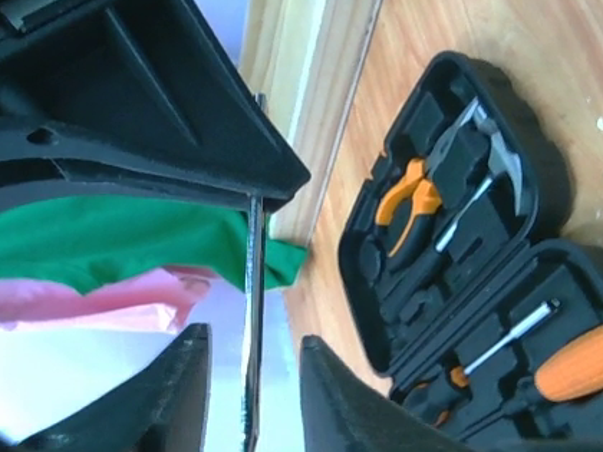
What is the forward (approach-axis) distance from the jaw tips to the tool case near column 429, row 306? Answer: roughly 0.167m
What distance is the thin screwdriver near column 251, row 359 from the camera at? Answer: roughly 0.171m
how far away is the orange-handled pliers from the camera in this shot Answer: roughly 0.427m
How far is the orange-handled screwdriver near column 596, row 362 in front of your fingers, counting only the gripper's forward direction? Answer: roughly 0.058m
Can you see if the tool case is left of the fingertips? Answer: no
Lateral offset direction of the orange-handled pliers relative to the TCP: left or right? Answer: right
